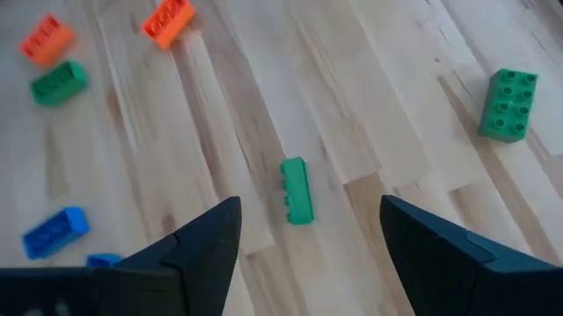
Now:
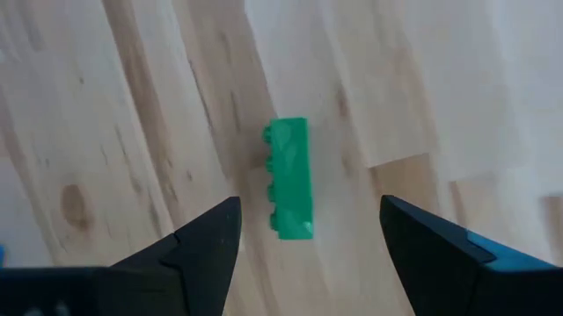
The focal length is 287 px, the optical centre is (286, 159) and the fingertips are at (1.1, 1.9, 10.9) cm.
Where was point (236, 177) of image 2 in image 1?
[266, 197]
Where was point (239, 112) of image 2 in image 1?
[266, 161]
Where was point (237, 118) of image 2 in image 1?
[264, 164]
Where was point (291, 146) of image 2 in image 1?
[295, 172]
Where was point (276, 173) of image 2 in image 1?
[288, 189]
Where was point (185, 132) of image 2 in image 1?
[235, 175]
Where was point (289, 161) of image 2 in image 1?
[295, 180]
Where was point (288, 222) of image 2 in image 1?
[297, 214]
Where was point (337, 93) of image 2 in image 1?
[320, 144]
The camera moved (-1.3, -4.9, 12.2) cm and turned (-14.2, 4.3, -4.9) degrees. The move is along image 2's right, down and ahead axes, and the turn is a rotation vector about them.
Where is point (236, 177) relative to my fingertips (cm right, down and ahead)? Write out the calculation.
In image 1: (266, 197)
Lens distortion: small
Corrected for the turn = (266, 197) rotated by (14.2, -4.3, 4.9) degrees = (244, 123)
Parallax in y = 123 - 177 = -54 px
Pixels from centre = 123 - 159 = -36 px
Depth = (focal length · move down - pixels from centre · move ahead) / parallax = (287 · (-4.9) - (-36) · 12.2) / (-54) = (-1406.3 - (-439.2)) / (-54) = -967.1 / (-54) = 17.9 cm
Right of the camera = (x - centre x) · depth / focal length = (236 - 286) · 17.9 / 287 = -3.1 cm
Down from the camera = (y - centre y) · depth / focal length = (177 - 159) · 17.9 / 287 = 1.1 cm
From the fingertips = (right, down, depth) - fingertips = (-3.1, 1.1, 17.9) - (1.1, 1.9, 10.9) = (-4.2, -0.8, 7.0) cm
Would closing now pinch that exact spot? no
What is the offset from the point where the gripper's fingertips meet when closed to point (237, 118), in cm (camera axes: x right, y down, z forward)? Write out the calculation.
In image 1: (264, 164)
Lens distortion: small
Corrected for the turn = (264, 164) rotated by (14.2, -4.3, 4.9) degrees = (244, 88)
Parallax in y = 88 - 118 = -30 px
Pixels from centre = 88 - 159 = -71 px
Depth = (focal length · move down - pixels from centre · move ahead) / parallax = (287 · (-4.9) - (-71) · 12.2) / (-30) = (-1406.3 - (-866.2)) / (-30) = -540.1 / (-30) = 18.0 cm
Right of the camera = (x - centre x) · depth / focal length = (237 - 286) · 18.0 / 287 = -3.1 cm
Down from the camera = (y - centre y) · depth / focal length = (118 - 159) · 18.0 / 287 = -2.6 cm
From the fingertips = (right, down, depth) - fingertips = (-3.1, -2.6, 18.0) - (1.1, 1.9, 10.9) = (-4.2, -4.5, 7.1) cm
Would closing now pinch that exact spot? no
